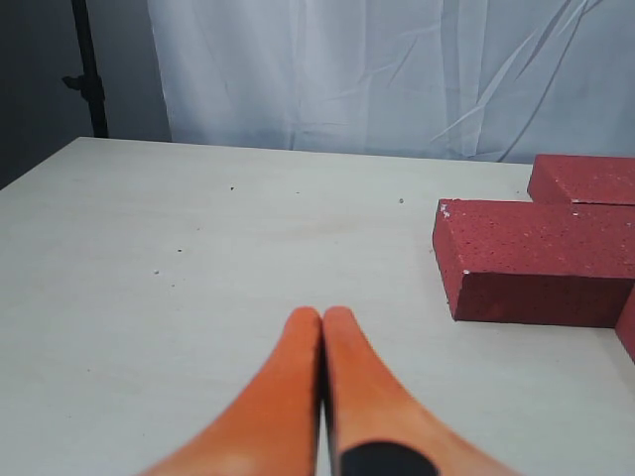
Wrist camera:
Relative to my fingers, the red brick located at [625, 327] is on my right.
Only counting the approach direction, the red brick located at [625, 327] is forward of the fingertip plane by 0.225 metres.
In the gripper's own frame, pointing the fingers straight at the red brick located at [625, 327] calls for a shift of 0.237 metres to the right and 0.142 metres down.
